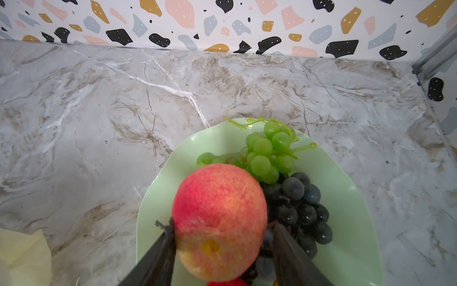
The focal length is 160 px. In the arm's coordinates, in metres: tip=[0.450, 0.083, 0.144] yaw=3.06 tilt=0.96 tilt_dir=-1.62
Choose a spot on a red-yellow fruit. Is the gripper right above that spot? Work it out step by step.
Red-yellow fruit: at (217, 210)
Where the gripper would land: (226, 233)
Offset right in the image ≈ -0.004 m
Offset up in the image ≈ 0.010 m
Image right, in the arm's axes = (cos(yaw), sin(yaw)) = (cos(3.06), sin(3.06)) = (-0.997, 0.082)
Image up, in the arm's axes = (-sin(yaw), cos(yaw)) = (-0.082, -0.997)
Move = offset right * image right + offset up * image up = -0.004 * (-0.997, 0.082) + 0.010 * (-0.082, -0.997) = (0.003, -0.010) m
Target = tip + move = (0.450, 0.083) + (0.003, -0.010) = (0.453, 0.073) m
Distance to move = sqrt(0.003^2 + (-0.010)^2) = 0.010 m
Lined up (within 0.02 m)? 0.010 < 0.02, so yes
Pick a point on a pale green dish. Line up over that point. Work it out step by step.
Pale green dish: at (346, 210)
Where the gripper would land: (226, 233)
Offset right in the image ≈ 0.120 m
Offset up in the image ≈ 0.022 m
Image right, in the arm's axes = (cos(yaw), sin(yaw)) = (cos(3.06), sin(3.06)) = (-0.997, 0.082)
Image up, in the arm's axes = (-sin(yaw), cos(yaw)) = (-0.082, -0.997)
Move = offset right * image right + offset up * image up = 0.120 * (-0.997, 0.082) + 0.022 * (-0.082, -0.997) = (-0.121, -0.012) m
Target = tip + move = (0.450, 0.083) + (-0.121, -0.012) = (0.329, 0.071) m
Distance to move = sqrt((-0.121)^2 + (-0.012)^2) = 0.122 m
Lined up before the move (within 0.02 m)? 0.122 >= 0.02, so no
